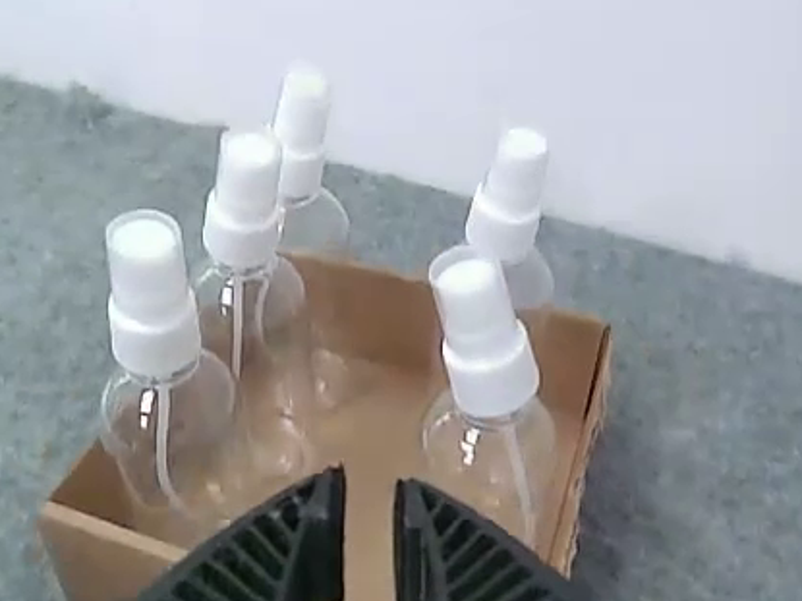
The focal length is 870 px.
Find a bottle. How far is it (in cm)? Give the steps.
Pixel: (169, 397)
Edges: (106, 382), (228, 371)
Size in the image = √((228 - 106)² + (382 - 371)²) = 122 px
Real size ≈ 3.6 cm
Depth = focal length · real size / size in the image = 870 · 3.6 / 122 = 25.7 cm
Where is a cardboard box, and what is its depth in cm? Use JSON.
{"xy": [373, 314], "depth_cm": 39.8}
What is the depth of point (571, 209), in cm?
53.3
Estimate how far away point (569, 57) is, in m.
0.477
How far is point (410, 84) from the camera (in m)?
0.523
